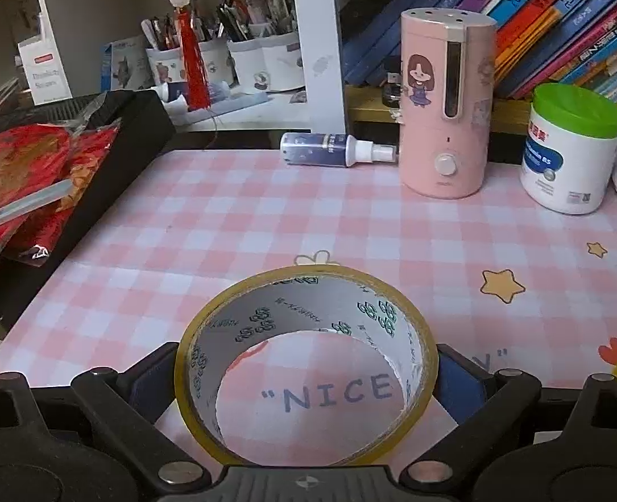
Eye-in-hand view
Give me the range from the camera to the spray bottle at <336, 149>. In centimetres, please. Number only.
42.5
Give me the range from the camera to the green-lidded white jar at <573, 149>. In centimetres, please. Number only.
30.8
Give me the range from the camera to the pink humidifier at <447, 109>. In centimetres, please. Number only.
32.3
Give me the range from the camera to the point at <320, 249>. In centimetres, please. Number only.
34.7
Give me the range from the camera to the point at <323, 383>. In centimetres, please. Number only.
25.4
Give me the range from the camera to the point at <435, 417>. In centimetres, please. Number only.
22.1
